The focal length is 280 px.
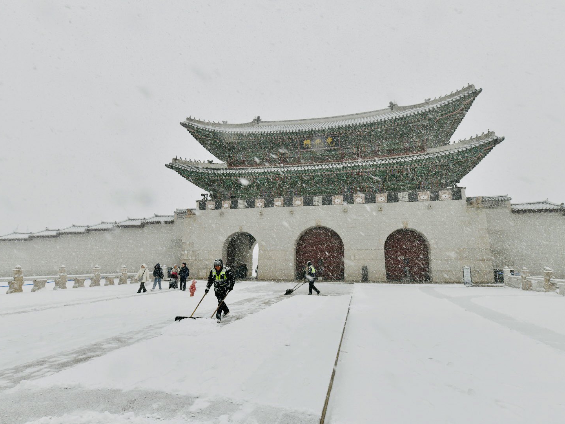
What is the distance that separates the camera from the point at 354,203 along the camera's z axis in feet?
52.7

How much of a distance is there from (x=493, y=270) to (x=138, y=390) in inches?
684

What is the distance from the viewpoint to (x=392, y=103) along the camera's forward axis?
1879 cm

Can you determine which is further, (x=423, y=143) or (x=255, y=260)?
(x=255, y=260)

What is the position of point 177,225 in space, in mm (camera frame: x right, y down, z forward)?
(-7577, 1001, 19976)

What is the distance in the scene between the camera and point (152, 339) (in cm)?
460

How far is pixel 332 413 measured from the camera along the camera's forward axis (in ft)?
8.13

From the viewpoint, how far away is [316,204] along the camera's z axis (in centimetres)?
1655

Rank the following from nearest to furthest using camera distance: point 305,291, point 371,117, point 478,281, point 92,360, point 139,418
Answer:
1. point 139,418
2. point 92,360
3. point 305,291
4. point 478,281
5. point 371,117

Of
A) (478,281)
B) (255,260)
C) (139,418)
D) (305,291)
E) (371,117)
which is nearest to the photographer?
(139,418)

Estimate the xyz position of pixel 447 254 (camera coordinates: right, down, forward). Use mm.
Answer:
(8703, 2269, 14682)

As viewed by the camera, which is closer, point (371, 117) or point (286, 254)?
point (286, 254)

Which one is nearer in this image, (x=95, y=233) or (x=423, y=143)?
(x=423, y=143)

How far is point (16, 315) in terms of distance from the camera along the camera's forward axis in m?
6.65

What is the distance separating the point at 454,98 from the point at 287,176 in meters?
9.91

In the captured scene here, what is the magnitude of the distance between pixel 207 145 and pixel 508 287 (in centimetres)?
1909

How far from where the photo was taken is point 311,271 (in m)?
10.6

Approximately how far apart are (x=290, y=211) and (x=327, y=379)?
1392cm

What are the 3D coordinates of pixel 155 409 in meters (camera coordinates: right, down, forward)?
(-1.12, 1.73, 2.43)

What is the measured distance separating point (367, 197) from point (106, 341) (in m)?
14.1

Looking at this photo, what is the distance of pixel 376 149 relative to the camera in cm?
1705

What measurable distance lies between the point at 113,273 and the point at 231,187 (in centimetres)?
1124

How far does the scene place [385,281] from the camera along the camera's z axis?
15.1 metres
